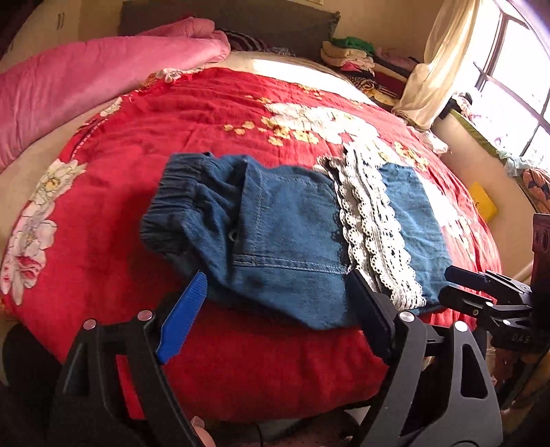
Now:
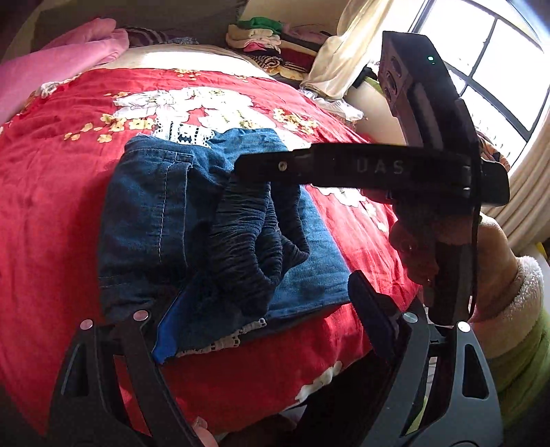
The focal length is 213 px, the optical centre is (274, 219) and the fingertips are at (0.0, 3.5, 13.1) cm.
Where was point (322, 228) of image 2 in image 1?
[447, 250]
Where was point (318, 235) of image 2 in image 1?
[445, 254]
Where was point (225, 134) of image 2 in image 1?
[387, 166]
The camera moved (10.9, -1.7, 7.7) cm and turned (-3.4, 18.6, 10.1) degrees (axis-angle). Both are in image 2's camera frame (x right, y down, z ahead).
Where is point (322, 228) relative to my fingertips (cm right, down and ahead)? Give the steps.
Same point in image 1: (447, 250)
Lens distortion: too large to triangulate
Depth by eye ≈ 20.1 cm
Right of the camera ≈ 4.7 cm
Down from the camera ≈ 0.9 cm
From the fingertips = (right, down, depth) - fingertips = (4.7, 0.9, 20.1) - (0.0, 3.5, 13.1) = (4.7, -2.6, 7.0) cm
Between the fingers? no
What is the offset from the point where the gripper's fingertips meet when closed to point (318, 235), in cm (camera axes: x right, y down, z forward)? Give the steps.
Same point in image 1: (445, 254)
Lens distortion: too large to triangulate
Depth by eye ≈ 19.3 cm
Right of the camera = (x - centre x) × depth / focal length = (318 - 274) × 19.3 / 213 = 4.0 cm
Down from the camera = (y - centre y) × depth / focal length = (235 - 219) × 19.3 / 213 = 1.4 cm
From the fingertips = (right, down, depth) - fingertips = (4.0, 1.4, 19.3) - (0.0, 3.5, 13.1) = (4.0, -2.1, 6.2) cm
Between the fingers? no
